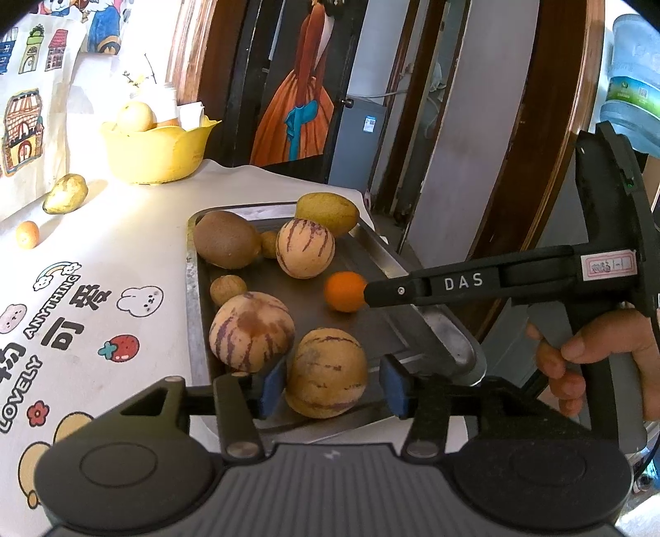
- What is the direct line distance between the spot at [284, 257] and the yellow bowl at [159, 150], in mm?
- About 289 millimetres.
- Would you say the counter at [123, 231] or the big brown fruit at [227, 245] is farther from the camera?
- The counter.
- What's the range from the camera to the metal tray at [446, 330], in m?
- About 0.237 metres.
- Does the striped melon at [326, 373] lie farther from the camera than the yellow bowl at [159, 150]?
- No.
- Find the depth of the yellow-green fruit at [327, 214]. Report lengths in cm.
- About 30.8 centimetres.
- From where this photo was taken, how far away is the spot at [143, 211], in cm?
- About 33.4 centimetres.
